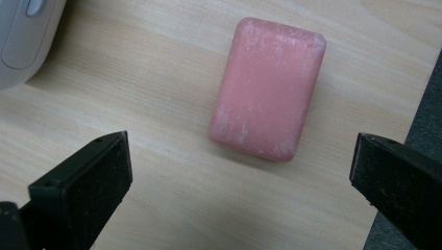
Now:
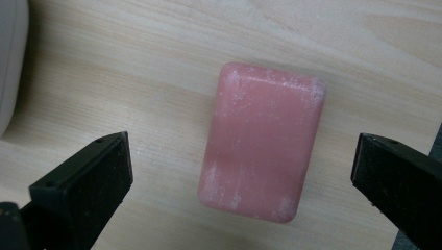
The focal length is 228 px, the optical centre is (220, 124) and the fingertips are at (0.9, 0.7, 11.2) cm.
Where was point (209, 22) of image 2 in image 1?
out of view
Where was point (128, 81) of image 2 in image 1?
[152, 38]
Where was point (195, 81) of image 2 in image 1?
[212, 41]
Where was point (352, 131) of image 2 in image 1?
[347, 93]
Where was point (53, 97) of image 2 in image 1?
[82, 49]
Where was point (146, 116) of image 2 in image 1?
[164, 69]
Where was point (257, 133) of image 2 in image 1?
[266, 74]
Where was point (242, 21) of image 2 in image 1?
out of view
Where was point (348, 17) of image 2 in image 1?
out of view
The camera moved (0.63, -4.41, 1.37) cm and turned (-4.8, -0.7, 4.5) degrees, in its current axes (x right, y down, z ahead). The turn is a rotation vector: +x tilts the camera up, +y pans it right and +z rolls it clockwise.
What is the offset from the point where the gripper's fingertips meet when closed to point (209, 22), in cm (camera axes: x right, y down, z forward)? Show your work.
Same point in image 1: out of view, so can't triangulate
Depth ≈ 13.6 cm
Right of the camera = (x - centre x) * depth / focal length = (209 - 220) * 13.6 / 228 = -0.7 cm
Down from the camera = (y - centre y) * depth / focal length = (22 - 124) * 13.6 / 228 = -6.1 cm
Offset = (right, down, depth) - fingertips = (-0.7, -6.1, 13.6) - (0.9, 0.7, 11.2) = (-1.6, -6.8, 2.4) cm
Between the fingers? no
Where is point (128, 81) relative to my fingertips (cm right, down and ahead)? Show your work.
Same point in image 1: (152, 38)
Lens distortion: small
Corrected for the turn = (152, 38) rotated by (4.8, 0.7, -4.5) degrees = (145, 22)
Disparity in y = 22 - 81 = -59 px
Pixels from centre = 22 - 124 = -102 px
Depth = (focal length * move down - pixels from centre * move ahead) / disparity = (228 * (-4.41) - (-102) * 1.37) / (-59) = (-1005.48 - (-139.74)) / (-59) = -865.74 / (-59) = 14.7 cm
Right of the camera = (x - centre x) * depth / focal length = (128 - 220) * 14.7 / 228 = -5.9 cm
Down from the camera = (y - centre y) * depth / focal length = (81 - 124) * 14.7 / 228 = -2.8 cm
Offset = (right, down, depth) - fingertips = (-5.9, -2.8, 14.7) - (0.9, 0.7, 11.2) = (-6.8, -3.5, 3.5) cm
Between the fingers? no
